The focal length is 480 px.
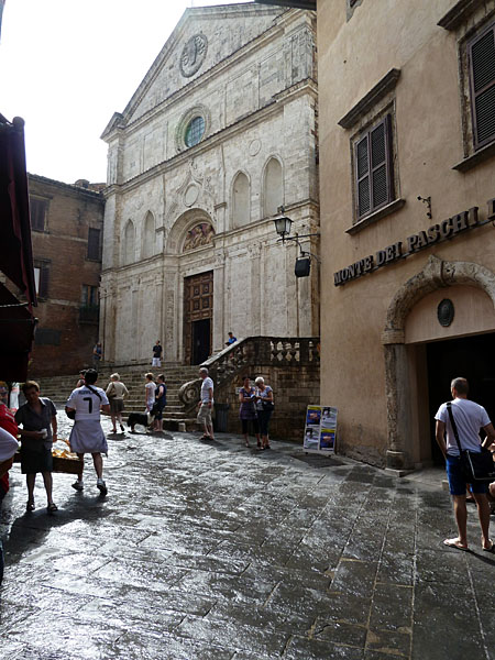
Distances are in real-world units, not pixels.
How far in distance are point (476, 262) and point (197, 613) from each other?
224 inches

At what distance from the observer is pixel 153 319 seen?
24.4 metres

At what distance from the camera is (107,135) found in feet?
93.8

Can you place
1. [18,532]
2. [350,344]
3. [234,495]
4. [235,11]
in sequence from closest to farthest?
[18,532] < [234,495] < [350,344] < [235,11]

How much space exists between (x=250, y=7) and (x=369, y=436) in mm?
21303

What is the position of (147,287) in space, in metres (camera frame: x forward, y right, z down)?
(25.17, -5.18, -2.21)

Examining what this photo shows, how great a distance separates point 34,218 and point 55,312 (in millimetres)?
5500

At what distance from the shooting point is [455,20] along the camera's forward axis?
7.17m

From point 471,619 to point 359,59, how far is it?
9.96m

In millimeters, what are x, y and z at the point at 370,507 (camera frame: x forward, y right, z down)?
(5973, 1515, 2195)

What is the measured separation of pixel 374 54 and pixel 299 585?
9.34 m

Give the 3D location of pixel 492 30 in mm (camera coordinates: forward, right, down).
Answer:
(6652, 3368, -4125)

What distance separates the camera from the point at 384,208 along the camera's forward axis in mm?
8461

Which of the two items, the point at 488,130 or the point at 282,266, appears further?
the point at 282,266

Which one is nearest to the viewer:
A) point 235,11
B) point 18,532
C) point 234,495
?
point 18,532

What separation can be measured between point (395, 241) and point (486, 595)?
19.8 feet

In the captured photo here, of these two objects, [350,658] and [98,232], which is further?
[98,232]

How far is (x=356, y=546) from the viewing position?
463 centimetres

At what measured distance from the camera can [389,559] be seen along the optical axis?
14.1 feet

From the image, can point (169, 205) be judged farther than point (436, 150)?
Yes

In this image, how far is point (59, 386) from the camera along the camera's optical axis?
71.8 ft

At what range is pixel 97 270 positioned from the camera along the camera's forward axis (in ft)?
94.9

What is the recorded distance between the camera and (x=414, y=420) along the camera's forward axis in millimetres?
8336
